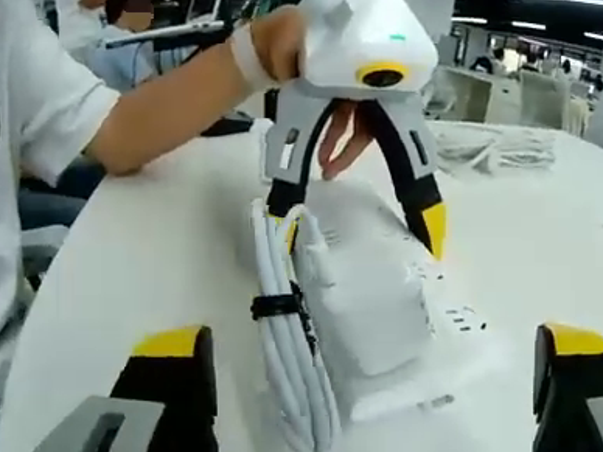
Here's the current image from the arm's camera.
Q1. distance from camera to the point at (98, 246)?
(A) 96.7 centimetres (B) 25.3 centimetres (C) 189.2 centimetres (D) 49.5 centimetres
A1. B

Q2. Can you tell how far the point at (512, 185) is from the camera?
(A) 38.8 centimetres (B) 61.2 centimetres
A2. A

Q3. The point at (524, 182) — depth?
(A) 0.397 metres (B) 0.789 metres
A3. A

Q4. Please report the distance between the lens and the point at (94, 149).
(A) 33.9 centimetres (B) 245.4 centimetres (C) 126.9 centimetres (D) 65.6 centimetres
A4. A

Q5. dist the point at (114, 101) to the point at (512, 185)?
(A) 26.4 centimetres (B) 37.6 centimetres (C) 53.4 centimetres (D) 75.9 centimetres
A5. C

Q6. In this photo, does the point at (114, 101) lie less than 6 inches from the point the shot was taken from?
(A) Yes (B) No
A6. B

